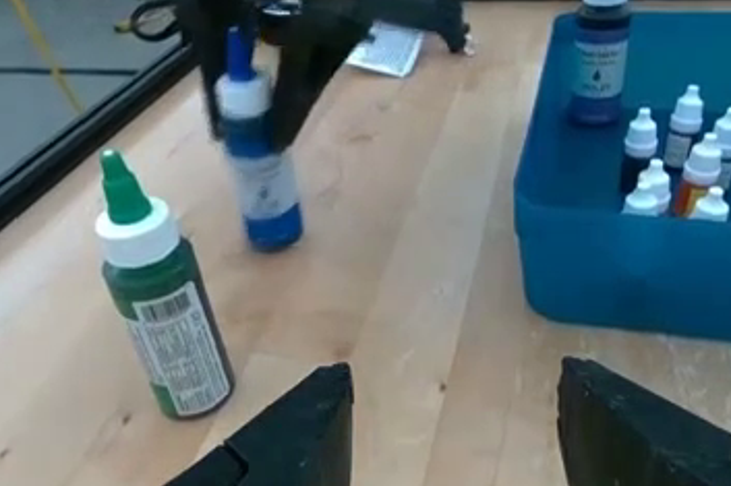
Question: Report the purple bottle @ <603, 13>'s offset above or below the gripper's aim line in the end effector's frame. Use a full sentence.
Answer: The TCP, moving up or down in gripper coordinates to center on the purple bottle @ <603, 13>, needs to go 5.9 centimetres up.

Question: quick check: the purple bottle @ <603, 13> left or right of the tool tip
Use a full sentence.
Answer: With respect to the fingers, the purple bottle @ <603, 13> is located on the right.

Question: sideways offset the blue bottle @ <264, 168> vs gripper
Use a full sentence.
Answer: The side offset from the fingertips to the blue bottle @ <264, 168> works out to 7.6 centimetres left.

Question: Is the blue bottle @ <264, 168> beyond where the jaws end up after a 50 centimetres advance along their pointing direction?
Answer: No.

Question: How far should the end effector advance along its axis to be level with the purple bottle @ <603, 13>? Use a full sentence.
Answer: The fingertips would draw level with the purple bottle @ <603, 13> after a forward move of 36.7 centimetres.

